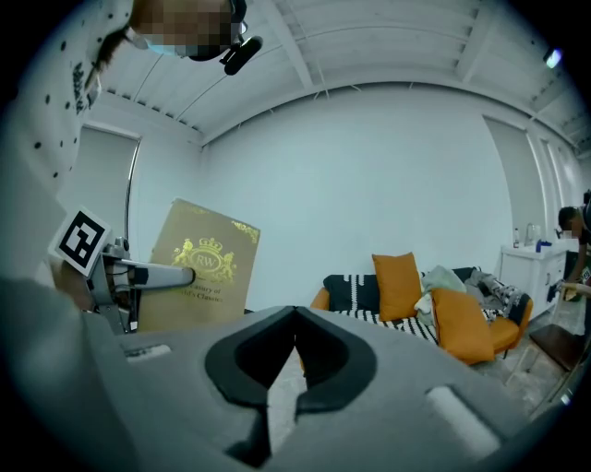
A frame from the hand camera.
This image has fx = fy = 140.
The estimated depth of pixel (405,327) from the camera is 0.7 m.
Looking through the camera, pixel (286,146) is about 1.4 m away.
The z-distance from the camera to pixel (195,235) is 0.2 m.
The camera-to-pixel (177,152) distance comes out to 1.5 m.
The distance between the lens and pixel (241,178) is 1.7 m.
